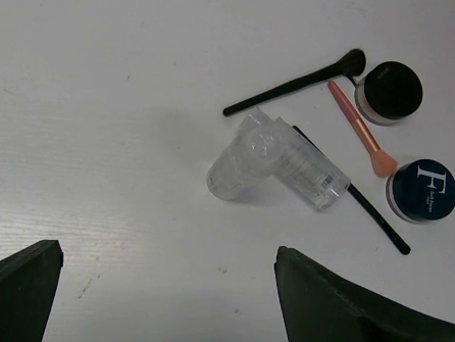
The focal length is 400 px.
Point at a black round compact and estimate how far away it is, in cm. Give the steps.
Location: (389, 94)
Opposite edges: (361, 111), (416, 75)
Apparent size = sqrt((416 - 361)**2 + (111 - 75)**2) = 66 px
Physical size ~ 6.8 cm
Depth = focal length * physical size / apparent size = 400 * 6.8 / 66 = 41.2 cm
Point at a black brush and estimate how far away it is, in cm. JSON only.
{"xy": [350, 65], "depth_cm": 43.2}
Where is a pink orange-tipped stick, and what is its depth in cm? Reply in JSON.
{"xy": [384, 163], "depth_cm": 41.8}
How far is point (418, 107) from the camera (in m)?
0.443
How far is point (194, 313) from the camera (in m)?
0.372
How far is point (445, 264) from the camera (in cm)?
41.7
